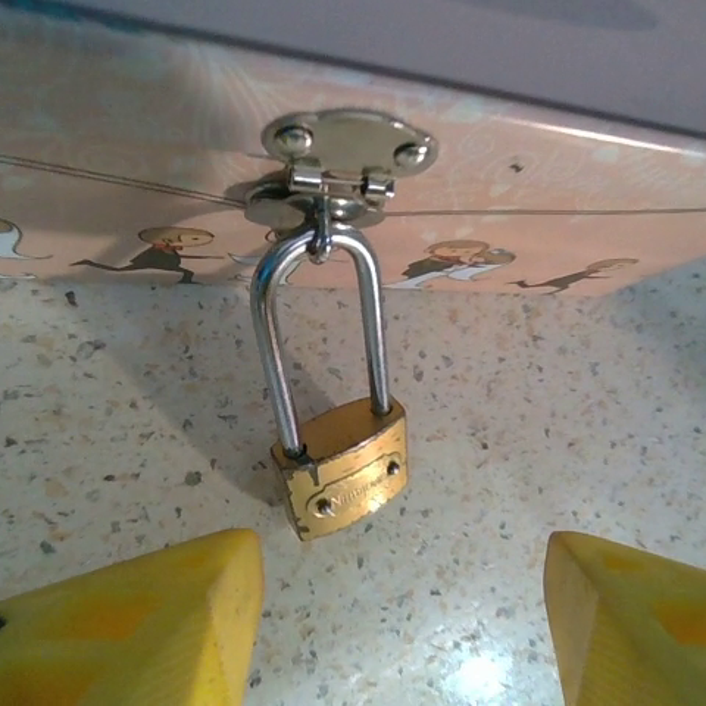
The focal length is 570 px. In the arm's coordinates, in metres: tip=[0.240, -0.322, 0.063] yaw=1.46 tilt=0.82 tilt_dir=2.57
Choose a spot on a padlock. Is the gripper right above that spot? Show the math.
Padlock: at (340, 462)
Going straight down, the gripper lands at: (328, 543)
Offset right in the picture ≈ -0.002 m
Offset up in the picture ≈ 0.017 m
Picture right, in the arm's axes = (cos(yaw), sin(yaw)) = (cos(1.46), sin(1.46)) = (0.111, 0.994)
Picture up, in the arm's axes = (-sin(yaw), cos(yaw)) = (-0.994, 0.111)
Move = offset right * picture right + offset up * picture up = -0.002 * (0.111, 0.994) + 0.017 * (-0.994, 0.111) = (-0.017, 0.000) m
Goal = tip + move = (0.240, -0.322) + (-0.017, 0.000) = (0.223, -0.322) m
Distance to move = sqrt((-0.017)^2 + 0.000^2) = 0.017 m
Lined up (within 0.02 m)? 0.017 < 0.02, so yes
